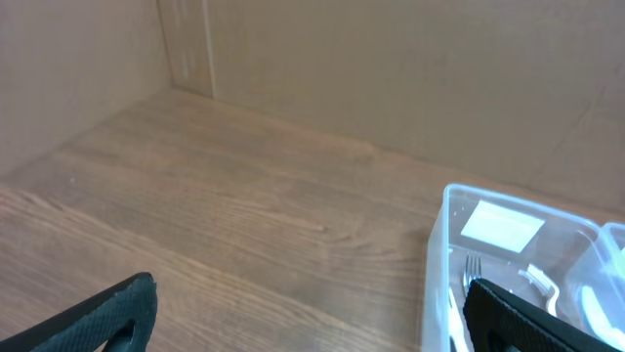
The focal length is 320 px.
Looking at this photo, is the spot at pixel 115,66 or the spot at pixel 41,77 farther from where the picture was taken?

the spot at pixel 115,66

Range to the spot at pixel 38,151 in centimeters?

roughly 50.7 centimetres

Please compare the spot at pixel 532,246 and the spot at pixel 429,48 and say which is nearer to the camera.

the spot at pixel 532,246

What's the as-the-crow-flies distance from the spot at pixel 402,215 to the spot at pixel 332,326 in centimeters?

roughly 21.5 centimetres

